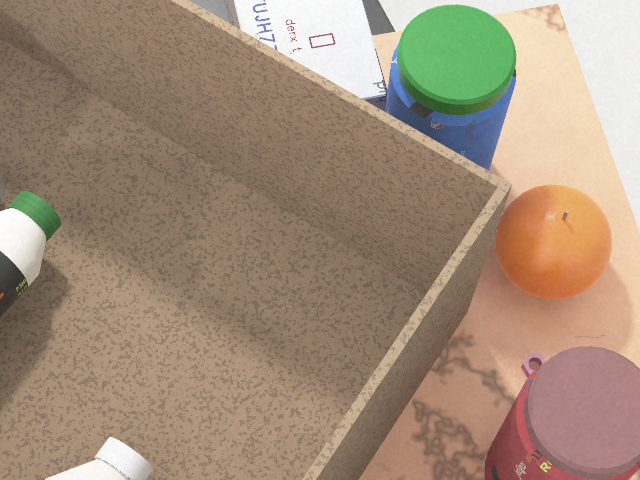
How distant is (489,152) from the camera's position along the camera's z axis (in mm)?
736

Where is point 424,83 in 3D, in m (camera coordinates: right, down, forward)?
(0.056, -0.084, 0.672)

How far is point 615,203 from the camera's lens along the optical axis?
0.797 metres

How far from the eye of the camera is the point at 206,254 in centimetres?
77.3

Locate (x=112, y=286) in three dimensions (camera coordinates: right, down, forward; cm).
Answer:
(-12.6, 2.8, 76.3)

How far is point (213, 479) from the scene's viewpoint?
0.714 metres

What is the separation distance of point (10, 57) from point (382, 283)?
0.955 feet

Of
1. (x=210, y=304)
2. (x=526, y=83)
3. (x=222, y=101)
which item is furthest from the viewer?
(x=526, y=83)

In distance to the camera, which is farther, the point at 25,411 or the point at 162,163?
the point at 162,163

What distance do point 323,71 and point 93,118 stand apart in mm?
161

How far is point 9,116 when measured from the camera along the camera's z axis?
2.659 ft

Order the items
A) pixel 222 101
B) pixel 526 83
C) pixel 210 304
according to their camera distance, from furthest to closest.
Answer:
pixel 526 83, pixel 210 304, pixel 222 101

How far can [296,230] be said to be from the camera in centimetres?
78.1

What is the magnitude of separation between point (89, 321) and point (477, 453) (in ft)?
0.798

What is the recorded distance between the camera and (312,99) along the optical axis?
2.124ft

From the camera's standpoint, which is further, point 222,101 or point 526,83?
point 526,83

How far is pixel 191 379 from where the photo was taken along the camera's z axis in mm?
739

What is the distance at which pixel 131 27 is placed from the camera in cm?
70.4

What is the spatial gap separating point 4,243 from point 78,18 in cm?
14.1

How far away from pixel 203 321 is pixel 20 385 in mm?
113

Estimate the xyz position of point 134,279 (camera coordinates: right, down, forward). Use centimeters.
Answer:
(-11.3, 2.4, 76.5)

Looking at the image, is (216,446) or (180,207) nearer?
(216,446)

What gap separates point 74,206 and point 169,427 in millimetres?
157
